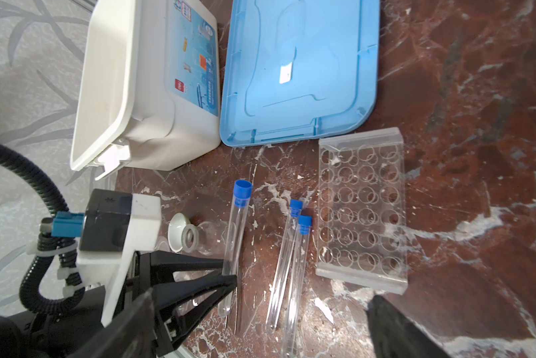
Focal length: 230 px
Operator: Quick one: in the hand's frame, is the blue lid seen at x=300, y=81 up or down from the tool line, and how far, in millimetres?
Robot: Up 56 mm.
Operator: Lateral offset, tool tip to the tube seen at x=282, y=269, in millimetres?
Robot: Right 35 mm.
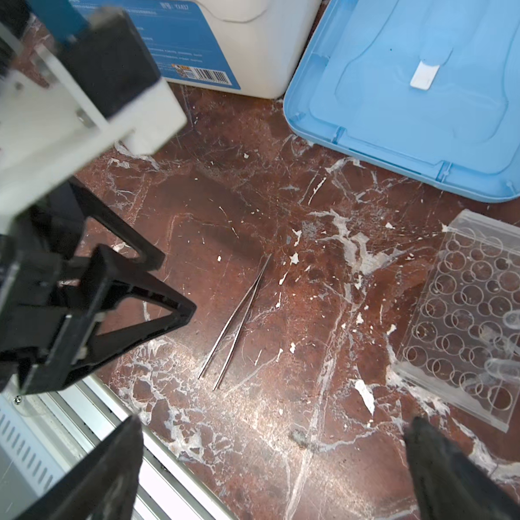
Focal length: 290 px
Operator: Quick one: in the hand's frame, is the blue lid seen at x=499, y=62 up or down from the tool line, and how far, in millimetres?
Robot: Up 121 mm.
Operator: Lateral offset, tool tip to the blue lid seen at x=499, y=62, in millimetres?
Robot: Right 218 mm.
